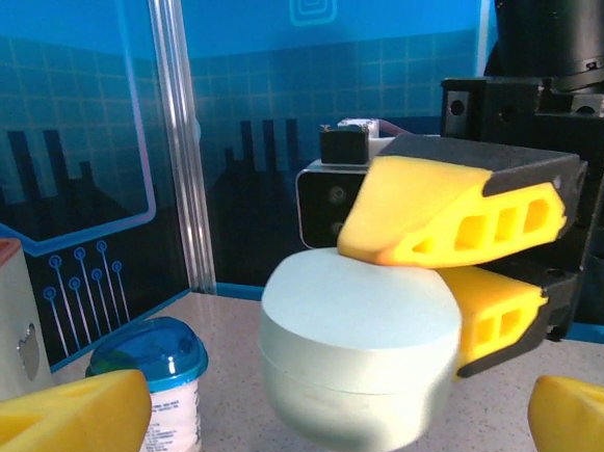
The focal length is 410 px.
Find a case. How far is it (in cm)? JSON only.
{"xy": [353, 359], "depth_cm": 6.6}
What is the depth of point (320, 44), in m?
0.615
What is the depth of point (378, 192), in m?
0.107
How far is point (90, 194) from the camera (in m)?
0.587
